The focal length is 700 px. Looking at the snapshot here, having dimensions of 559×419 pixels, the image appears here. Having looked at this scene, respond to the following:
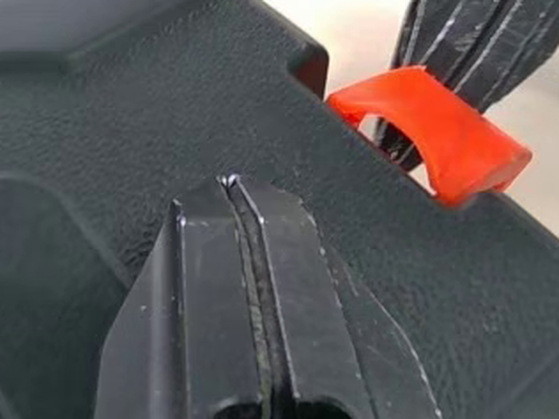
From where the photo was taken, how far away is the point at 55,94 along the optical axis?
0.363 ft

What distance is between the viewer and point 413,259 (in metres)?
0.11

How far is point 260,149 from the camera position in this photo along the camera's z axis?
0.11 m

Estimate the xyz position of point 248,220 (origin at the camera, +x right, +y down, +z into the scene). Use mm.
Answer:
(-4, 1, 83)

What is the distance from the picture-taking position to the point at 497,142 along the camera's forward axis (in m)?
0.13

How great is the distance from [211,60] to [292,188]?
2.9 cm

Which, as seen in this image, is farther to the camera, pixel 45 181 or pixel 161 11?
pixel 161 11

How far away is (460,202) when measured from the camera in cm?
11.6

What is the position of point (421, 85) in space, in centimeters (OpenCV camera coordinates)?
(2.5, -2.3, 13.1)

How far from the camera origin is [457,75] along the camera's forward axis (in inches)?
5.77

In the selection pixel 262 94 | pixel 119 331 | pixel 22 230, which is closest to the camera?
pixel 119 331

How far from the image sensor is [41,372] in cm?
8.4

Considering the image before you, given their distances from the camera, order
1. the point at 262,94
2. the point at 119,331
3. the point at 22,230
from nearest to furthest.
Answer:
the point at 119,331
the point at 22,230
the point at 262,94

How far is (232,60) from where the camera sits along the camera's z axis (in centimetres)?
12.2

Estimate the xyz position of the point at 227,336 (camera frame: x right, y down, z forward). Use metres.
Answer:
(-0.005, 0.011, 0.063)

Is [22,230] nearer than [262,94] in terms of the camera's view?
Yes

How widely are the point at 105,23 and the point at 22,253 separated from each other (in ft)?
0.16

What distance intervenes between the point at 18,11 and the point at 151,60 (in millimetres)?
26

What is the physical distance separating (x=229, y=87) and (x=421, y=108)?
0.04 metres

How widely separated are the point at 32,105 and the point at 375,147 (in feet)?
0.18

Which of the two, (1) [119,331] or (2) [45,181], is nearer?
(1) [119,331]

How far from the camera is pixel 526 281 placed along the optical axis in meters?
0.11
